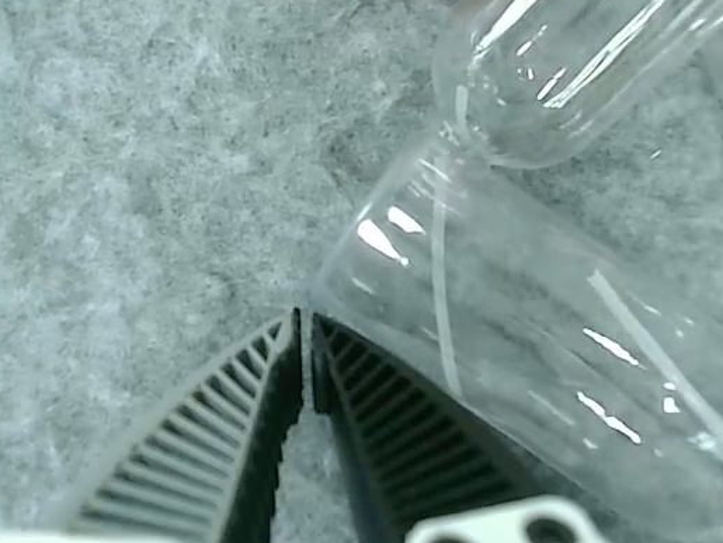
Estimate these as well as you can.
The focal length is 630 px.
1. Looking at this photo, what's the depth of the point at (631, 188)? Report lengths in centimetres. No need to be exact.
15 centimetres
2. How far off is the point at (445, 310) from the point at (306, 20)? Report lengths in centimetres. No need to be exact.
8 centimetres
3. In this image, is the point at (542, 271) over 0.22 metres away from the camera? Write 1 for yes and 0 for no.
0
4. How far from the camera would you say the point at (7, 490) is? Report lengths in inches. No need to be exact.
6 inches
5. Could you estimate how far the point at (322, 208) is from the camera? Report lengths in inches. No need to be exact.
6 inches
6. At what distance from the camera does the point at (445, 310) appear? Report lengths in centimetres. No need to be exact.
15 centimetres
